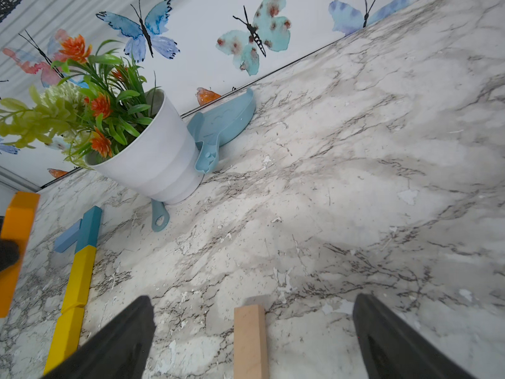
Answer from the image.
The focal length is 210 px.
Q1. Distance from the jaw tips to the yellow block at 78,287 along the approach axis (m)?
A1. Estimated 0.146 m.

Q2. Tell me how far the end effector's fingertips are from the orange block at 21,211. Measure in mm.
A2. Looks like 165 mm.

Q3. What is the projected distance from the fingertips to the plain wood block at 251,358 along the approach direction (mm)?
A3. It's 31 mm.

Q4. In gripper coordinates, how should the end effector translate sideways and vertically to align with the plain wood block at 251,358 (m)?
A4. The gripper should go 0.001 m to the right and 0.100 m down.

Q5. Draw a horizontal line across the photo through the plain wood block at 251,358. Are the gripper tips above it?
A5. Yes.

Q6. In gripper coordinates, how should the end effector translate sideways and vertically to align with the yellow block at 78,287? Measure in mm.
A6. Aligning the claw with the yellow block at 78,287 in the gripper frame takes 245 mm to the left and 165 mm down.

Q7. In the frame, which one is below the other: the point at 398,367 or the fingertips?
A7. In the frame, the point at 398,367 is below the fingertips.

